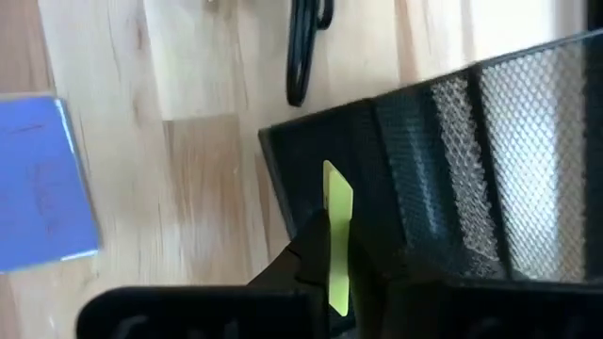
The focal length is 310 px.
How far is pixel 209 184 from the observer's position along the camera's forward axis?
163 mm

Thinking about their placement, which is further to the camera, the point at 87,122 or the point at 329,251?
the point at 87,122

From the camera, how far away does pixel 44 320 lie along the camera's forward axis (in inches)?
5.94

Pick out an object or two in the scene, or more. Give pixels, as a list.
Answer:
- black mesh organizer [490,141]

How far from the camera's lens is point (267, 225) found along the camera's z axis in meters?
0.17

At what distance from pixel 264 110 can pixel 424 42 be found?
107 millimetres

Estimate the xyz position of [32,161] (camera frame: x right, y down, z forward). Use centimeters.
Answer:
(-12.9, -0.4, 14.2)

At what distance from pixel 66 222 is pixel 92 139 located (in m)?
0.04

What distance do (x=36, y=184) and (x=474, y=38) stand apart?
0.26 meters

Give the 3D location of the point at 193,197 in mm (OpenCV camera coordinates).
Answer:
(-60, 15, 162)

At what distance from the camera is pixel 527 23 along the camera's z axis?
0.667 feet

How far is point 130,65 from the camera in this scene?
0.15 metres

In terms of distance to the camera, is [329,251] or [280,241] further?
[280,241]

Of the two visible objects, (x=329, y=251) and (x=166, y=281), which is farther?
(x=166, y=281)

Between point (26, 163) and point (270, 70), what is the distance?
0.12 metres

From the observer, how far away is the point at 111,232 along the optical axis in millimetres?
154

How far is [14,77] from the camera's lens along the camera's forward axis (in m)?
0.14

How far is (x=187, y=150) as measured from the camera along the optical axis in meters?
0.16
